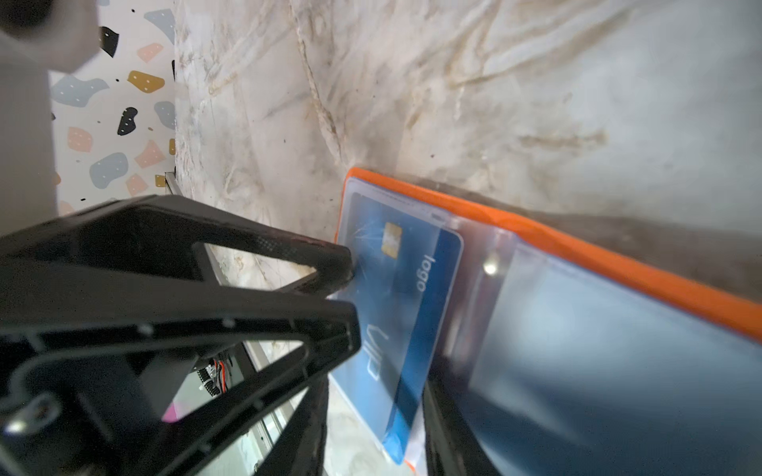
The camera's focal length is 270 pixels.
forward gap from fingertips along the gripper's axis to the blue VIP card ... 17 mm
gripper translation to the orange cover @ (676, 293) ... 61 mm to the right, 54 mm up and 19 mm back
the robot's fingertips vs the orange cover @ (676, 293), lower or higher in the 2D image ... lower
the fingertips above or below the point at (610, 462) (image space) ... above
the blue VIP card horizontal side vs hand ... right
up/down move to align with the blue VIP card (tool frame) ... 42 mm up
